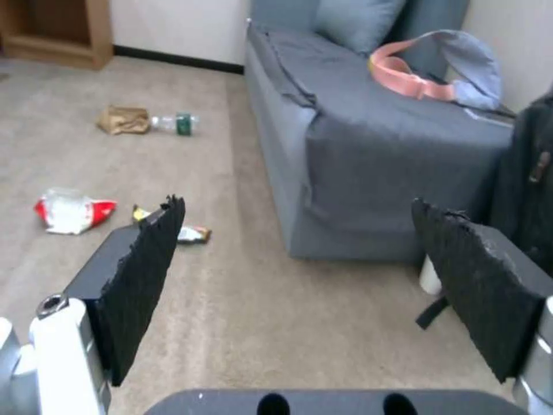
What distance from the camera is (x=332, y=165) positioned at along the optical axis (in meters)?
0.567

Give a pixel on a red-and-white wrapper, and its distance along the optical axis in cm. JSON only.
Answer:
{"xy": [71, 208], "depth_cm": 66.4}

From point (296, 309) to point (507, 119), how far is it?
0.785m

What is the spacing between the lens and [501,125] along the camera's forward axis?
761 mm

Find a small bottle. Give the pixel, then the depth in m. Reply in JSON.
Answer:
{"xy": [173, 123], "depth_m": 1.117}

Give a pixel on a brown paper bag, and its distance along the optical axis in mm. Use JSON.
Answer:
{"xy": [123, 120], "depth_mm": 1051}

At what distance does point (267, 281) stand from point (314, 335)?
146 mm

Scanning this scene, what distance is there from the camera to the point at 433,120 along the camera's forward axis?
68.1 cm

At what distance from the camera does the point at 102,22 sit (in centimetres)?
154.6

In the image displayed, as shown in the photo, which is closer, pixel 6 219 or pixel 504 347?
pixel 504 347

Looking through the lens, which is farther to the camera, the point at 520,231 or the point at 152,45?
the point at 152,45

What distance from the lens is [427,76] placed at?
1.045m

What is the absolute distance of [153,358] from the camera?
1.609 ft

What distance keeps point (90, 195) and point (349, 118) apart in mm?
703

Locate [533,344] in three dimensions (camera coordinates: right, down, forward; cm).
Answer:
(6.9, 2.8, 7.5)

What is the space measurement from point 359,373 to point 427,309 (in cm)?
26.4

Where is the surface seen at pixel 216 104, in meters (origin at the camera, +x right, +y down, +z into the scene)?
(-0.321, -0.408, 1.463)

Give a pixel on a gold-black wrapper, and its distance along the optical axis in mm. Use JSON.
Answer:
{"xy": [192, 231], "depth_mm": 711}

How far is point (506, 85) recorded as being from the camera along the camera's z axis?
957mm

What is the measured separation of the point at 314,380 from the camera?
51.8 centimetres
